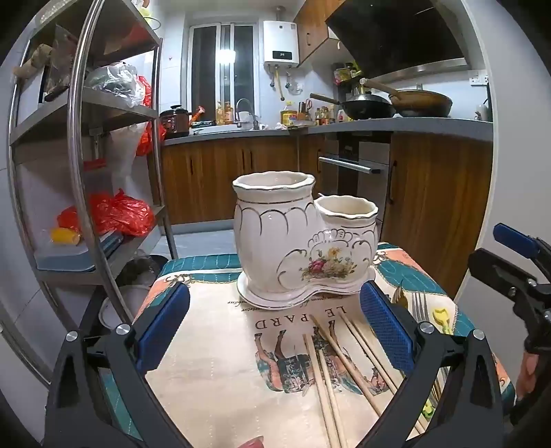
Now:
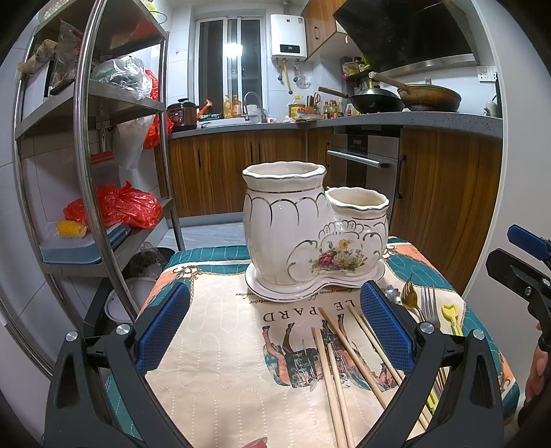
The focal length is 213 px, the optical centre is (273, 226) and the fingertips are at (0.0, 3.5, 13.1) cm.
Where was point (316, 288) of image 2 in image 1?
[307, 296]
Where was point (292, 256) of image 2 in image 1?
[282, 265]
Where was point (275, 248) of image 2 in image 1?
[265, 257]
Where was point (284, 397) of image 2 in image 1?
[277, 402]
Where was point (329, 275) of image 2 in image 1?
[319, 282]
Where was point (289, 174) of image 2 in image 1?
[278, 185]
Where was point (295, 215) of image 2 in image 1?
[285, 225]
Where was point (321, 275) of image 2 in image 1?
[312, 283]
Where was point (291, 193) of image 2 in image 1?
[280, 204]
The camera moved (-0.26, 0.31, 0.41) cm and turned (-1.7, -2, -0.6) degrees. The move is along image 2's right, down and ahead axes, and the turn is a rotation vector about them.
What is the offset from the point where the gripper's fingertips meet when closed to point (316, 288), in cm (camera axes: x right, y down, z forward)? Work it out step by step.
Same point in image 1: (307, 296)
Lens distortion: small
Corrected for the turn = (307, 296) rotated by (1.7, 2, 0.6) degrees = (314, 290)
Parallax in x = 314 - 316 = -2 px, too small to triangulate
Estimated depth ≈ 23.3 cm
Right of the camera ≈ 5.0 cm
Down from the camera ≈ 7.2 cm
From the fingertips = (right, down, depth) - fingertips = (5.0, 7.2, 23.3) - (0.0, 3.5, 13.1) = (5.0, 3.7, 10.2) cm
Would closing now pinch that exact spot? no
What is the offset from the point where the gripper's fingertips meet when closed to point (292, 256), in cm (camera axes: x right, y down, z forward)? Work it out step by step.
Same point in image 1: (282, 265)
Lens distortion: small
Corrected for the turn = (282, 265) rotated by (1.7, 2, 0.6) degrees = (289, 259)
Parallax in x = 289 - 292 = -3 px, too small to triangulate
Estimated depth ≈ 19.9 cm
Right of the camera = (x - centre x) · depth / focal length = (292 - 273) · 19.9 / 213 = 1.8 cm
Down from the camera = (y - centre y) · depth / focal length = (256 - 226) · 19.9 / 213 = 2.8 cm
From the fingertips = (right, down, depth) - fingertips = (1.8, 2.8, 19.9) - (0.0, 3.5, 13.1) = (1.8, -0.7, 6.8) cm
Would closing now pinch that exact spot? no
